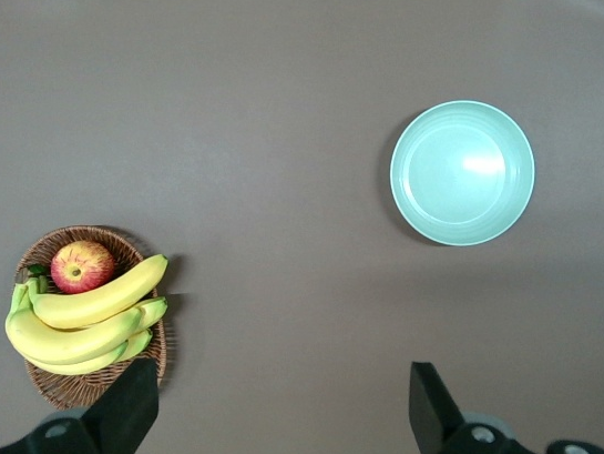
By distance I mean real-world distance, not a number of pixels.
dist pixel column 104, row 182 to pixel column 541, row 289: 650 mm
camera range to pixel column 433, row 34: 594 mm
depth at pixel column 187, row 441: 646 mm
pixel column 541, row 289 distance from viewpoint: 613 mm
depth reading for pixel column 165, row 218: 623 mm
